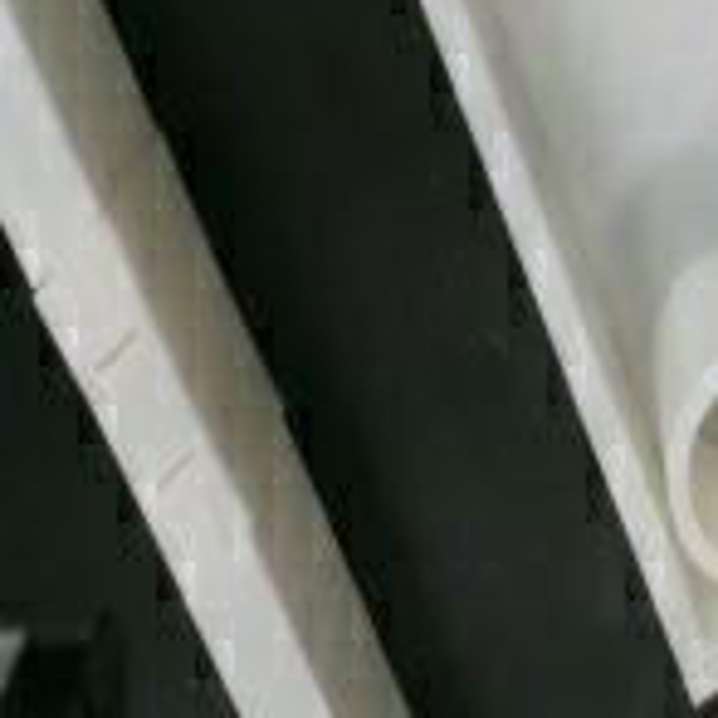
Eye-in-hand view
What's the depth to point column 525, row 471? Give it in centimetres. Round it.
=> Around 19 centimetres
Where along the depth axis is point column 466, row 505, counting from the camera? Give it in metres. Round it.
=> Around 0.20 metres
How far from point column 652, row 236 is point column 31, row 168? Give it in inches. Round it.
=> Around 5 inches
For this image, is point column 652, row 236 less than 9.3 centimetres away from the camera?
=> No
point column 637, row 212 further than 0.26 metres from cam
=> No
